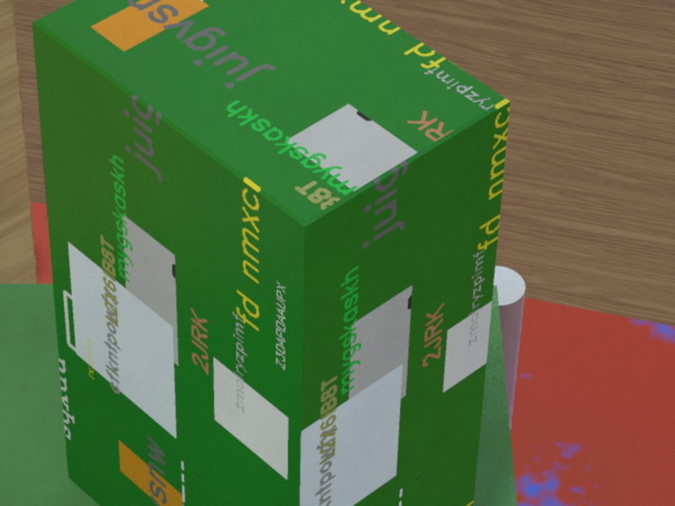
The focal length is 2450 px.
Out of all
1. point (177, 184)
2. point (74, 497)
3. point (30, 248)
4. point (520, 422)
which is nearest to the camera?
point (177, 184)

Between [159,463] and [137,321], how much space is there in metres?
0.049

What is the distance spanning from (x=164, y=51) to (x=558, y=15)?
6.106 ft

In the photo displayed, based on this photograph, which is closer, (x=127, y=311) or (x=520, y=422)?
(x=127, y=311)

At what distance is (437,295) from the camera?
59.7 cm

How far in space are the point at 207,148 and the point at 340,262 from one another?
0.131ft

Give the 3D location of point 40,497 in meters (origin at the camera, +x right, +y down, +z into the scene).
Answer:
(-0.085, 0.070, 0.699)

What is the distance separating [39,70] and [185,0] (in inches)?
1.56

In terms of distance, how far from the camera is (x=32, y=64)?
7.684 ft

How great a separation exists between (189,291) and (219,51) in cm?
5.9

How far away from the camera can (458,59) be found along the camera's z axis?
7.750 feet

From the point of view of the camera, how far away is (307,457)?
594 millimetres

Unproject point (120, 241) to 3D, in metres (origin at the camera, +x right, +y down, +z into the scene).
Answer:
(-0.054, -0.003, 0.609)

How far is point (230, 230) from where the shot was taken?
56.5 cm

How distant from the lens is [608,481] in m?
1.033

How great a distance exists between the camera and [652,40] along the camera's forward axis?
94.12 inches

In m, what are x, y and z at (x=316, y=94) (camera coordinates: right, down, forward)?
(-0.005, -0.037, 0.572)

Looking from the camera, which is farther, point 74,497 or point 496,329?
point 496,329

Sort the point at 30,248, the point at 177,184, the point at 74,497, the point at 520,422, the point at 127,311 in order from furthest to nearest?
the point at 520,422 > the point at 30,248 > the point at 74,497 > the point at 127,311 > the point at 177,184

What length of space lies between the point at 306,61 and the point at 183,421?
10.7cm

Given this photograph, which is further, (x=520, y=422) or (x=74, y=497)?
(x=520, y=422)

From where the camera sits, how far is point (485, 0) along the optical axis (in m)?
2.431

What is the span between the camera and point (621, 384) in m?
1.074
